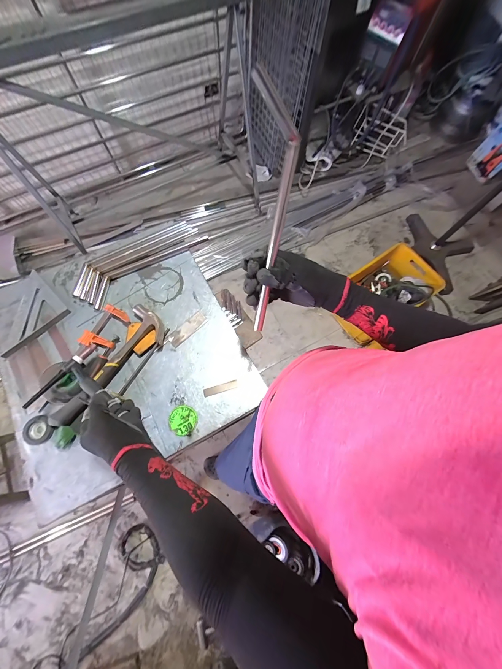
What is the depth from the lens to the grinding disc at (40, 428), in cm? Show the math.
Edge pixels: (24, 441), (52, 427)
True size across the line of sight ≈ 7.1 cm
Size in the image = √((52 − 24)² + (441 − 427)²) = 31 px
Focal length ≈ 250 px
Distance from the camera = focal length × true size / size in the image = 250 × 7.1 / 31 = 57.3 cm
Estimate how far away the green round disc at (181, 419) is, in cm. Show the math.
Edge pixels: (183, 404), (183, 437)
True size across the line of sight ≈ 7.5 cm
Size in the image = 437 − 404 = 33 px
Distance from the camera = focal length × true size / size in the image = 250 × 7.5 / 33 = 56.8 cm
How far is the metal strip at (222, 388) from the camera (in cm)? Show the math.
Edge pixels: (203, 393), (237, 383)
True size across the line of sight ≈ 8.6 cm
Size in the image = √((237 − 203)² + (393 − 383)²) = 35 px
Distance from the camera = focal length × true size / size in the image = 250 × 8.6 / 35 = 61.4 cm
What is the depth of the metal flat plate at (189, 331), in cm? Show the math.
Edge pixels: (170, 344), (204, 314)
True size across the line of sight ≈ 11.7 cm
Size in the image = √((204 − 170)² + (344 − 314)²) = 45 px
Distance from the camera = focal length × true size / size in the image = 250 × 11.7 / 45 = 65.0 cm
